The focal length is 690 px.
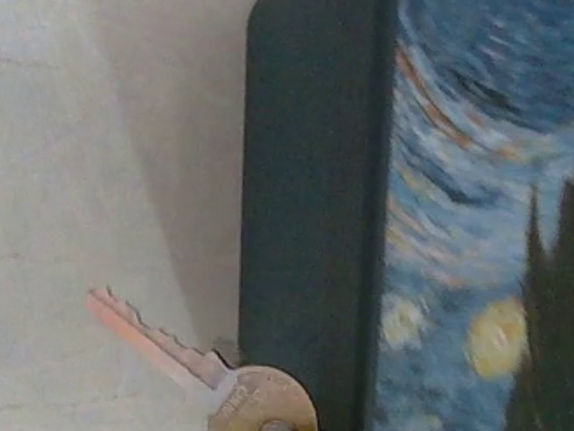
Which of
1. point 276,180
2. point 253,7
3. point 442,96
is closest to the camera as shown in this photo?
point 442,96

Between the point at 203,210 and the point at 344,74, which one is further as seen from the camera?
the point at 203,210

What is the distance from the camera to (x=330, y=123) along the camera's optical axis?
10.4 cm

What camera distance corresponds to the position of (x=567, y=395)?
102 millimetres

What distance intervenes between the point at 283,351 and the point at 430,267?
44 mm

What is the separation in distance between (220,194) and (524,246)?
0.262 feet

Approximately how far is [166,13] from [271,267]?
0.060 m

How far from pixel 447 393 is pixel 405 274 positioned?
0.019 metres

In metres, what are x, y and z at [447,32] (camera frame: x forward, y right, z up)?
(0.088, 0.020, 0.023)

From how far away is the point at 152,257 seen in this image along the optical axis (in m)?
0.156

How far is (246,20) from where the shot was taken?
155mm

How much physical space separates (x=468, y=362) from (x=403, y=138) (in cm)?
3.3

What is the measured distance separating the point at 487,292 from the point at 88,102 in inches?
3.70

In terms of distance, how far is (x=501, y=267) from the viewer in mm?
96

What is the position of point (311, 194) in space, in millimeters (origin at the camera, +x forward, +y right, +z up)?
(113, 4, 3)

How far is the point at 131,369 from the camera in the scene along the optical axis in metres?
0.159

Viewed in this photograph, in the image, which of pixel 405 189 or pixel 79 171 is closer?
pixel 405 189

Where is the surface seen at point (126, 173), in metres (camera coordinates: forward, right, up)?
(0.151, -0.036, 0.009)

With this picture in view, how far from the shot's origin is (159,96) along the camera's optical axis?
151 millimetres

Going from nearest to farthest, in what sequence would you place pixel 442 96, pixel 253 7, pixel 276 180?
pixel 442 96, pixel 276 180, pixel 253 7

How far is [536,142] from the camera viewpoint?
0.095 m

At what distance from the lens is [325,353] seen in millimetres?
106

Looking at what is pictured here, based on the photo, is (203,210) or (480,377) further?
(203,210)
